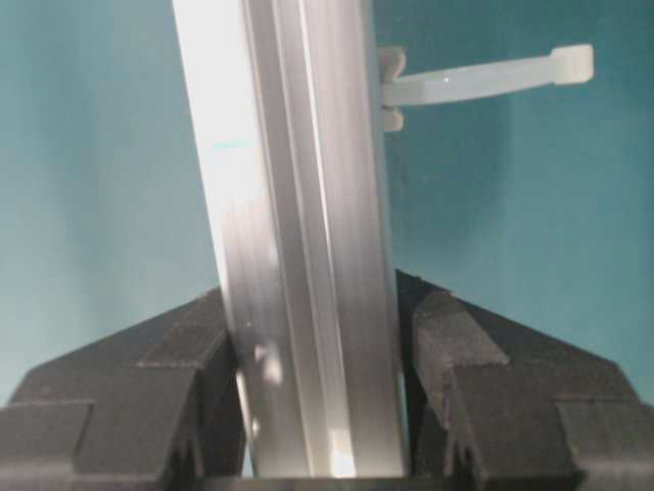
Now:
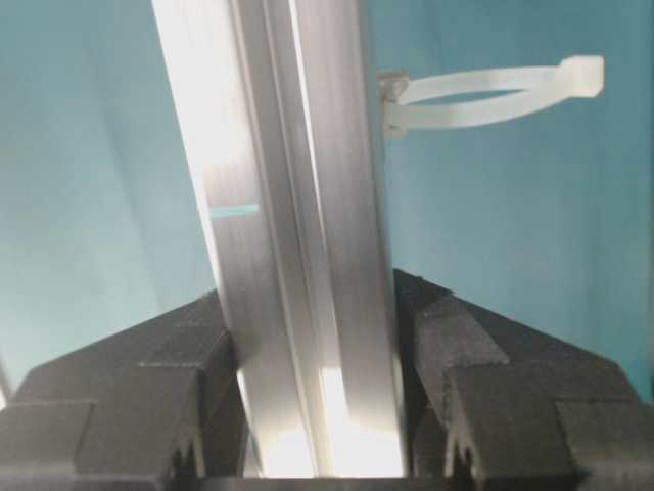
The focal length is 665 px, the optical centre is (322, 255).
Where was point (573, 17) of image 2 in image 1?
[588, 129]
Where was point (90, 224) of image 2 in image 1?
out of view
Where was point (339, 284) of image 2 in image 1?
moved
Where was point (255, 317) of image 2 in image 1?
moved
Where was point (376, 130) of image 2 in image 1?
moved
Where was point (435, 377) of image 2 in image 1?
on the gripper
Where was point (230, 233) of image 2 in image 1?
moved
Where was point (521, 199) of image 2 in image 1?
hidden
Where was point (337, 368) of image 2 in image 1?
moved
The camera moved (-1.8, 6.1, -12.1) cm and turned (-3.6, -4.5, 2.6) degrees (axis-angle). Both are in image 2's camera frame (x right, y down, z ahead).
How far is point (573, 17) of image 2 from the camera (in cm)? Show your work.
Match in image 1: (588, 129)
Lens distortion: small
Corrected for the turn = (588, 129) rotated by (3.6, 4.5, -2.6) degrees = (648, 66)
Disparity in x = 648 - 573 = 75 px
Pixels from centre = 648 - 322 = 326 px
Depth = (focal length × move right - pixels from centre × move ahead) / disparity = (665 × (-1.8) - 326 × (-12.1)) / 75 = (-1197 - (-3944.6)) / 75 = 2747.6 / 75 = 36.6 cm
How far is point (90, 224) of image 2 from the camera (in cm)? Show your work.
Match in image 1: out of view, so can't triangulate
Estimated depth ≈ 43.3 cm
